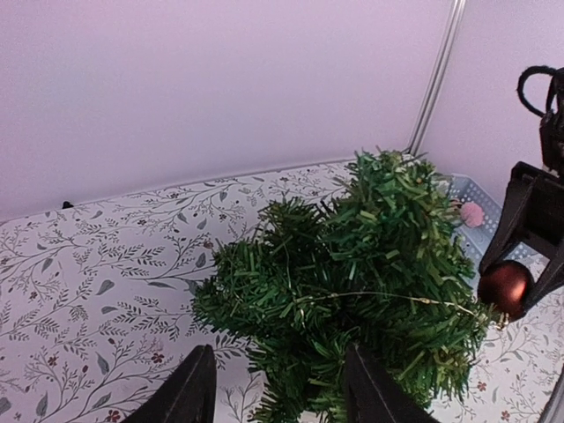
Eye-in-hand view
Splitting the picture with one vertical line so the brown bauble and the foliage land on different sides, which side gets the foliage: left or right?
left
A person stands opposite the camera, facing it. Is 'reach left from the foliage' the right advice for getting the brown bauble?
yes
